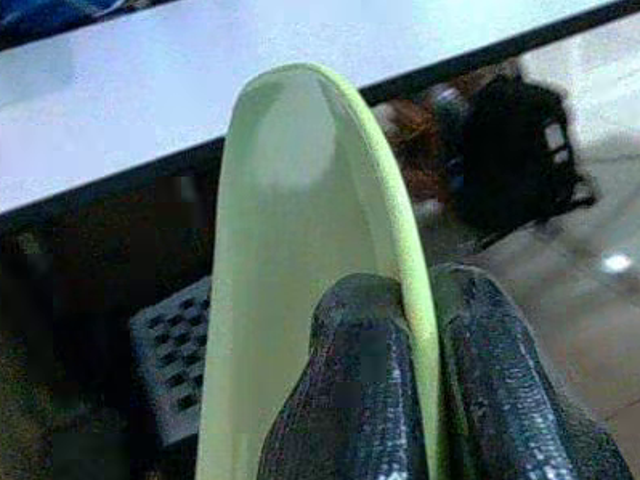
What's the distance to pixel (x=50, y=185) from the camera position (cm)? Leave out the unit. 49
Let me know the depth of pixel (x=406, y=368). Give it in cm. Leave out the unit. 7
distance camera pixel (x=392, y=379)
Give it in cm. Leave out the unit. 7
How much distance separates the camera from pixel (x=594, y=451) (cm)? Leave out the unit. 6
Tell me how far into the scene pixel (x=429, y=373) sits, measured from the camera. Give it in cm. Leave out the unit. 7
What depth does the camera see pixel (x=443, y=386) at (cm)? Leave out the unit. 7
